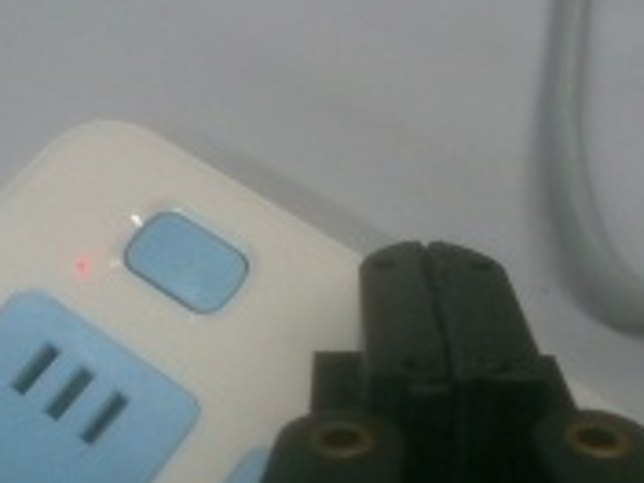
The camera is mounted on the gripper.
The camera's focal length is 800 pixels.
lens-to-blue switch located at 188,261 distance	12.0 cm
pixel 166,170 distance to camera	12.7 cm
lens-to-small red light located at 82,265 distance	12.0 cm
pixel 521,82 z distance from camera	17.1 cm
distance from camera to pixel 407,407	7.7 cm
